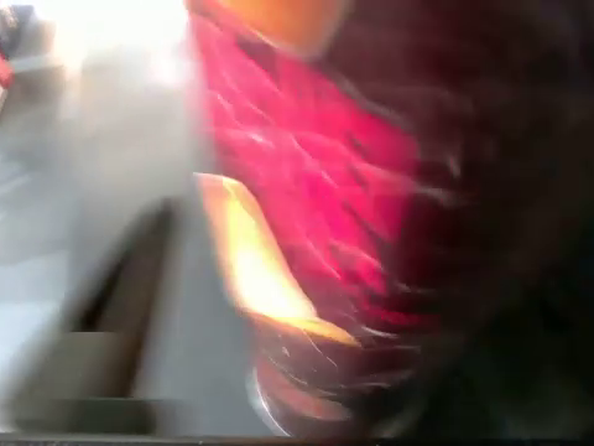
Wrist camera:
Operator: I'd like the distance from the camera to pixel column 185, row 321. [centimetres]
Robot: Somewhere near 20.0 centimetres.
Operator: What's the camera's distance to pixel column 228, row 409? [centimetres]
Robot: 17.2 centimetres or so.
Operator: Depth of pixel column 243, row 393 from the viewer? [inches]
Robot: Roughly 6.9 inches from the viewpoint.
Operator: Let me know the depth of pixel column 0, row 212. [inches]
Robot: 10.1 inches from the camera.
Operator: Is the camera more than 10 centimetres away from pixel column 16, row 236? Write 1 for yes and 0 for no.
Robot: 1
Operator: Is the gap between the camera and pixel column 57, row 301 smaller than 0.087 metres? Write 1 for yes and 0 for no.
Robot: 0
